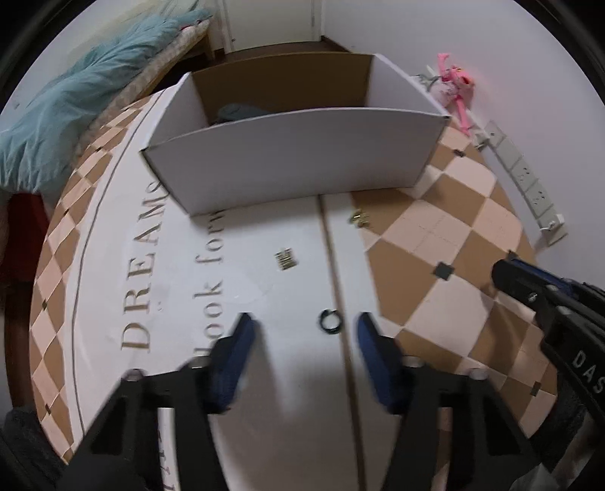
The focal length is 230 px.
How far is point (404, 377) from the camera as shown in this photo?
0.071 metres

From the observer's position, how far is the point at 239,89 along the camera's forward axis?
170mm

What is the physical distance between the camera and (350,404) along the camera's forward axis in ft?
0.352

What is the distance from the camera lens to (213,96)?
0.557 ft

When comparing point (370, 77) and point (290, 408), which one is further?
point (370, 77)

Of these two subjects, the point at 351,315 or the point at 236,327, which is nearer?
the point at 236,327

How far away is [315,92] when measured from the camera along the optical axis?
0.613ft

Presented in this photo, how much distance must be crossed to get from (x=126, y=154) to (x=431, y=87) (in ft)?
2.948

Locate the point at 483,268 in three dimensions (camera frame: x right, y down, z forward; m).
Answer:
(0.135, 0.009, 0.137)

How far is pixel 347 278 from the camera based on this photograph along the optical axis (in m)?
0.138

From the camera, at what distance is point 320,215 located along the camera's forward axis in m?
0.156

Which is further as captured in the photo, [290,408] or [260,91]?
[260,91]

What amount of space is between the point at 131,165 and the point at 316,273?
234mm

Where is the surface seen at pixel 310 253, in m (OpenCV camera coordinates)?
(0.004, -0.002, 0.144)

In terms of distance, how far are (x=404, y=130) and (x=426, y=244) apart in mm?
78

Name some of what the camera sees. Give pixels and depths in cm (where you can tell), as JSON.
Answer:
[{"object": "black ring", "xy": [330, 320]}, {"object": "white cardboard box", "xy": [295, 159], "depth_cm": 12.7}]

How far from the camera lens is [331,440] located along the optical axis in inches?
3.87

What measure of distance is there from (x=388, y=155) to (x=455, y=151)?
0.128 metres
